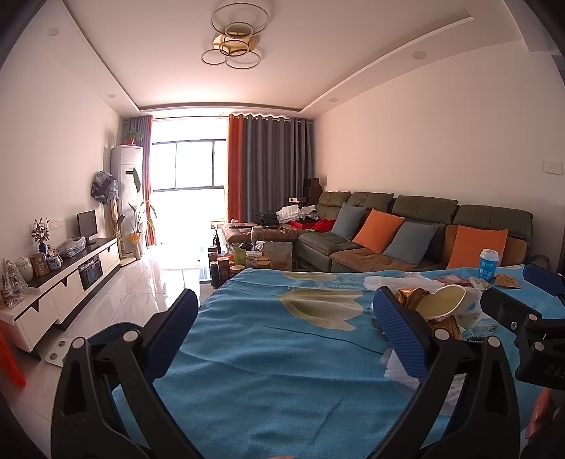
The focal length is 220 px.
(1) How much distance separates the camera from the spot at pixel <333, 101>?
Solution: Approximately 2.96 meters.
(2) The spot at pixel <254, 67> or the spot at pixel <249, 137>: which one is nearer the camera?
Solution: The spot at pixel <254, 67> is in front.
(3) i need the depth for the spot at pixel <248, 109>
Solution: Around 3.33 meters.
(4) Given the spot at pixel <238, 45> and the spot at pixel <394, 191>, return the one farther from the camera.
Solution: The spot at pixel <394, 191> lies farther out.
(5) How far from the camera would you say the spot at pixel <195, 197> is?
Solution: It's about 3.74 meters away.
